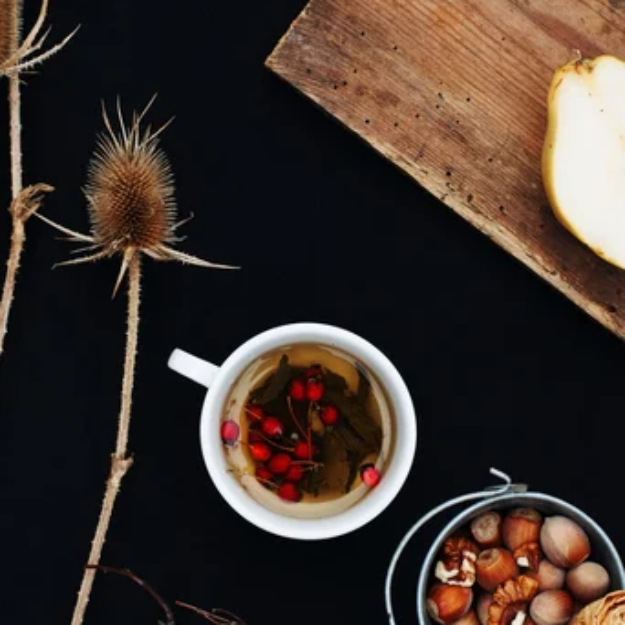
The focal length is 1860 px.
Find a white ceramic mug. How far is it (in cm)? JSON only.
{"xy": [229, 381], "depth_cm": 73.9}
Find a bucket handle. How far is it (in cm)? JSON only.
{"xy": [390, 591], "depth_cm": 78.3}
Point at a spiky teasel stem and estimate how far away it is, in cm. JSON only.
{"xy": [13, 265], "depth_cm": 76.6}
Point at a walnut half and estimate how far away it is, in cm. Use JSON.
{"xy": [508, 603], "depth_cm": 74.6}
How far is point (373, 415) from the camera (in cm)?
75.9
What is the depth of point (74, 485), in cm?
79.3
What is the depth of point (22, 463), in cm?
79.2
